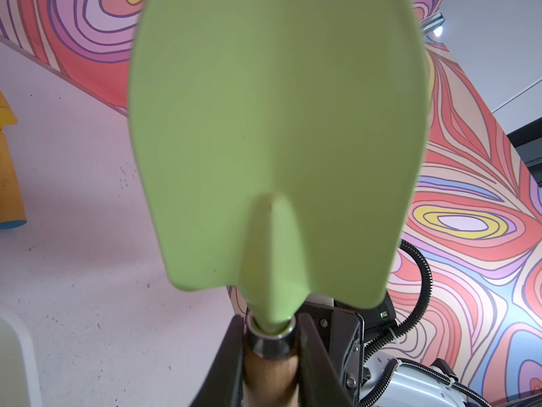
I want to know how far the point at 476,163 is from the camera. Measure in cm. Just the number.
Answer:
66
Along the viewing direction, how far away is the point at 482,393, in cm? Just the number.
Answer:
61
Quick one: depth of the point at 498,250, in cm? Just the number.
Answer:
63
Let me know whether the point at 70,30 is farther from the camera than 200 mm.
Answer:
Yes
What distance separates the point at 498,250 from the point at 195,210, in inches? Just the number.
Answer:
34
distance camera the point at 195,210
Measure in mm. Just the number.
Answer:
61
